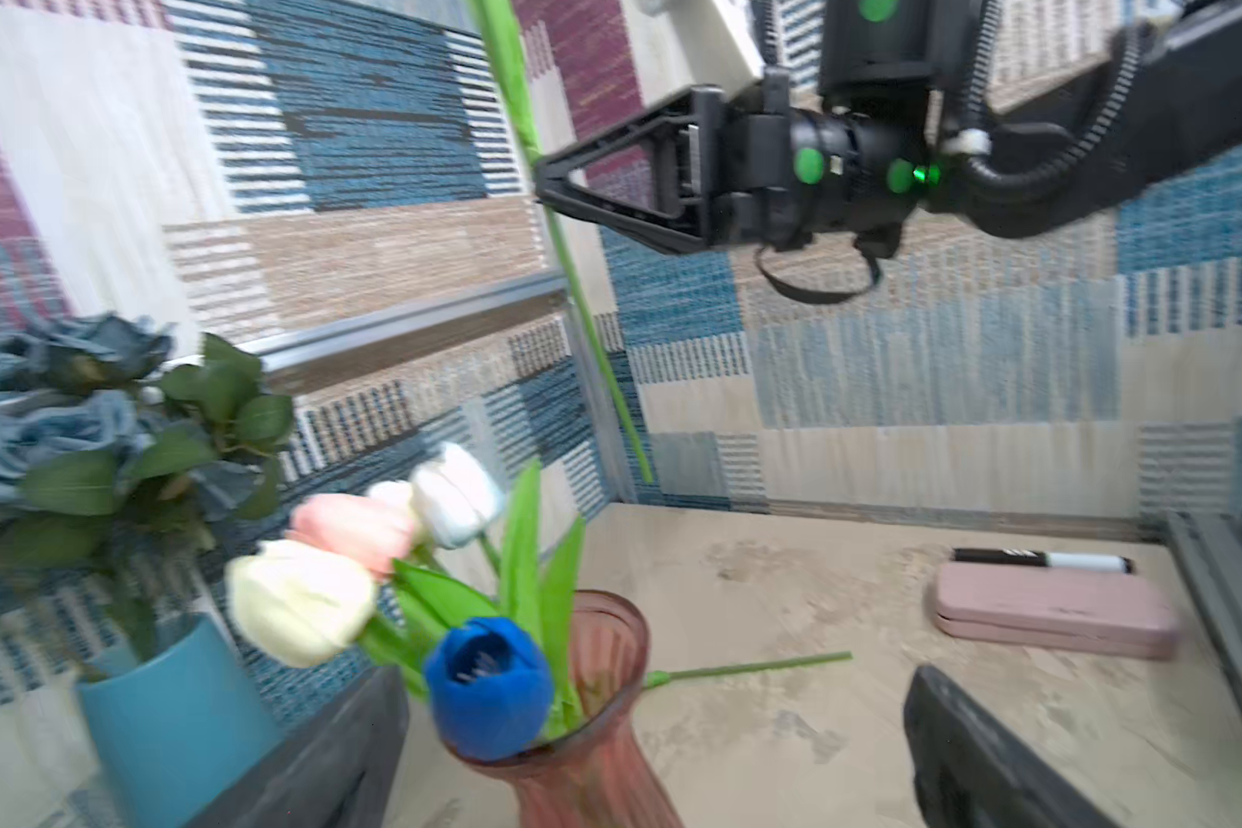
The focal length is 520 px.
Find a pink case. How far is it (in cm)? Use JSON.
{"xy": [1055, 608], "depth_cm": 43.4}
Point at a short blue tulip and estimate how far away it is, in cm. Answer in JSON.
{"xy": [486, 672], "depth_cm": 13.9}
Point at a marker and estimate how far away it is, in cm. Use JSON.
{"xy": [988, 556], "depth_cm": 52.5}
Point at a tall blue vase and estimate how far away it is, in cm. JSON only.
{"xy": [183, 726], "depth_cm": 33.9}
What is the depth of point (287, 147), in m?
0.56
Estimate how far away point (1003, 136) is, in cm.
23.3
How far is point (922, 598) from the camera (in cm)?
52.2
